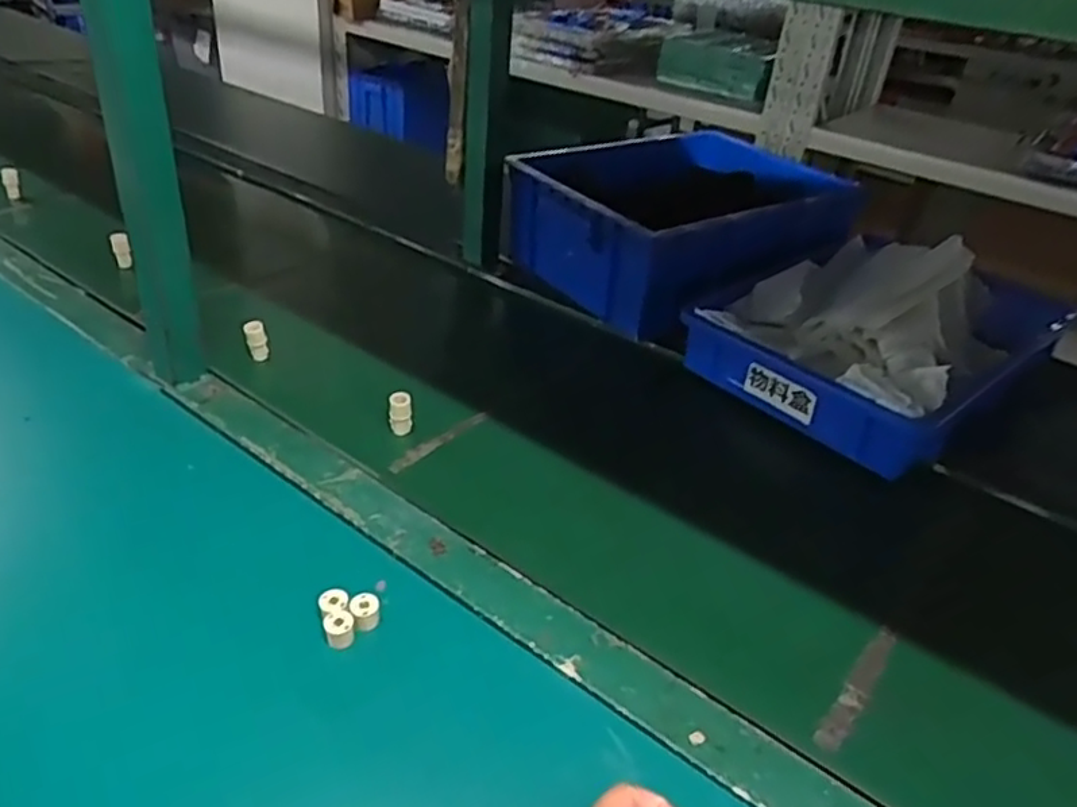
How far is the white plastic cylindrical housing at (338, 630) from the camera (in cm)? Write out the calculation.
Edge pixels: (338, 609), (338, 650)
True size ~ 2.9 cm
Apparent size = 650 - 609 = 41 px
Focal length ~ 780 px
Distance from the camera = focal length * true size / apparent size = 780 * 2.9 / 41 = 55.2 cm
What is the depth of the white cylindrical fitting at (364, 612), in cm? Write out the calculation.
Edge pixels: (364, 592), (364, 632)
True size ~ 2.9 cm
Apparent size = 632 - 592 = 40 px
Distance from the camera = focal length * true size / apparent size = 780 * 2.9 / 40 = 56.5 cm
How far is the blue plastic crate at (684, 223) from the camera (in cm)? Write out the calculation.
Edge pixels: (508, 249), (860, 207)
True size ~ 47.5 cm
Apparent size = sqrt((860 - 508)**2 + (249 - 207)**2) = 354 px
Distance from the camera = focal length * true size / apparent size = 780 * 47.5 / 354 = 104.7 cm
